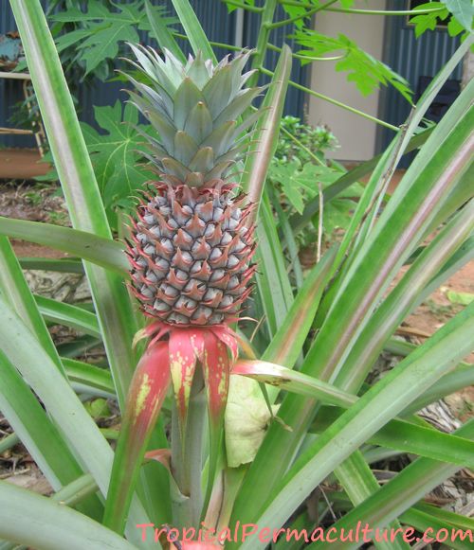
Work out how far the long green leaf at (267, 133) is from the camera's viewpoint. Report lengths in mm. Leave out the unit.
1018
Planning a pinch grasp on the pineapple at (188, 251): how wide is it? Report lengths in mm. Leave out the unit.
100
What's the biggest dimension of the pineapple at (188, 251)? Report lengths in mm. Leave out the unit.
410
What is the distance between the long green leaf at (267, 133) and the pineapple at (188, 251), measured point to point? Report lengths in mm. Leave out the unit.
338
gripper aperture needed for the thick stalk? Report lengths in mm. Leave out the unit.
26
